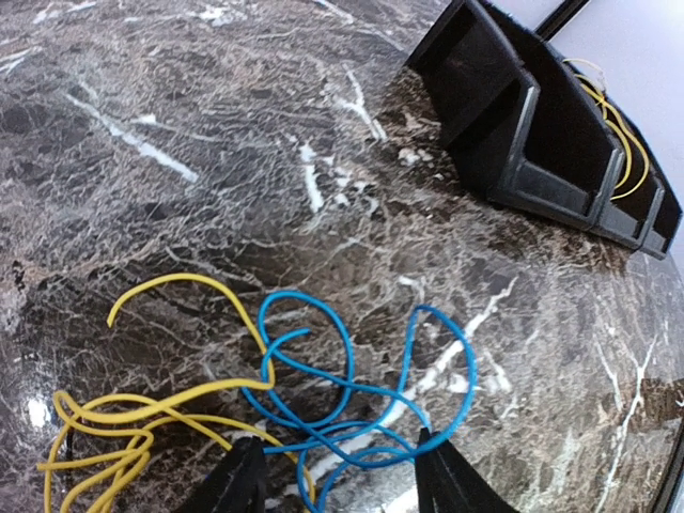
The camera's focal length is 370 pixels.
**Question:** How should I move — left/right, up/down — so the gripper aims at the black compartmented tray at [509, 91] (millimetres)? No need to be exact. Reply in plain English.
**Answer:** 93 millimeters to the right and 101 millimeters up, then it's aligned.

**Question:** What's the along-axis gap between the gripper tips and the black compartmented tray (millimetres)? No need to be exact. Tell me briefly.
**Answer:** About 130 millimeters along the axis.

